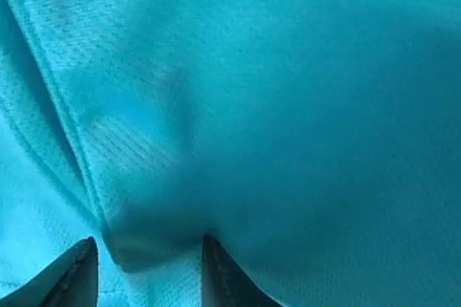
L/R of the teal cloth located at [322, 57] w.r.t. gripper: right
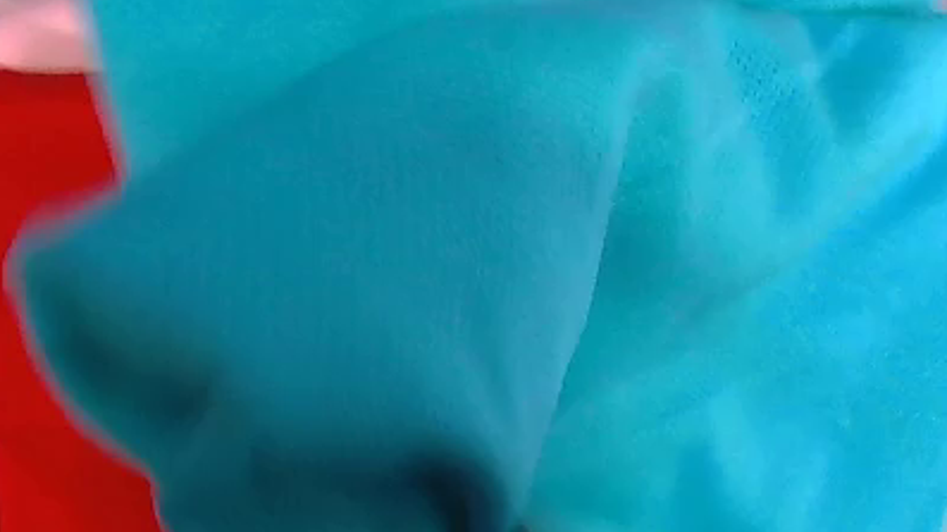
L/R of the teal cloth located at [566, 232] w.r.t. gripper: right
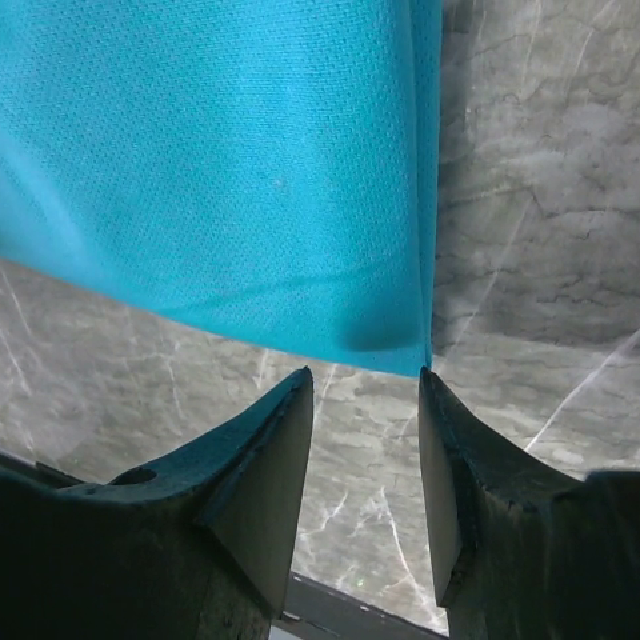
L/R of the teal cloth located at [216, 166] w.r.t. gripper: left
